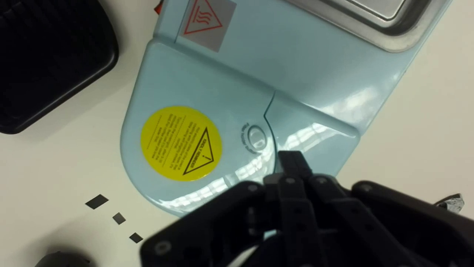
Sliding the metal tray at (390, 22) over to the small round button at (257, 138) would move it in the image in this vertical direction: down.
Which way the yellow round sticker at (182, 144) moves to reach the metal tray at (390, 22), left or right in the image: right.
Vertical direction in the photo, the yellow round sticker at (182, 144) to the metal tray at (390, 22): up.
